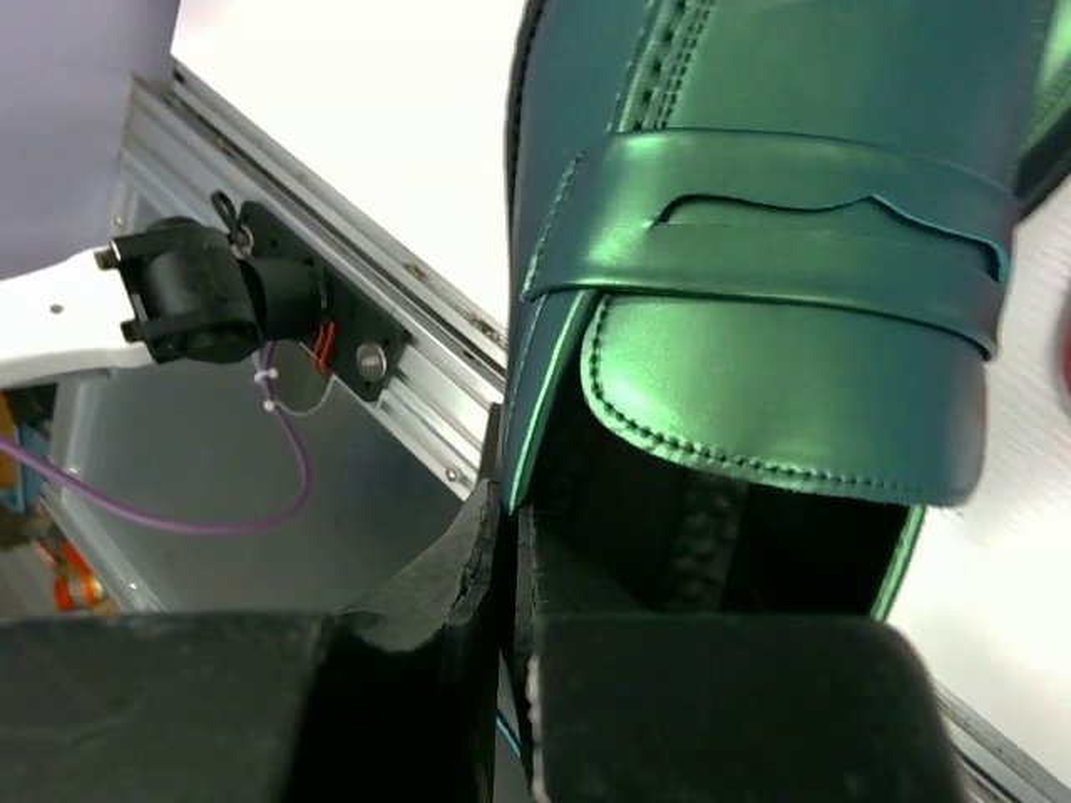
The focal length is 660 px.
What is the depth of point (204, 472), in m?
0.684
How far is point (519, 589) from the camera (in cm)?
8.6
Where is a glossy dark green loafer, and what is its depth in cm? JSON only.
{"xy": [763, 208], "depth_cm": 10.4}
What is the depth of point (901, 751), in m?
0.030
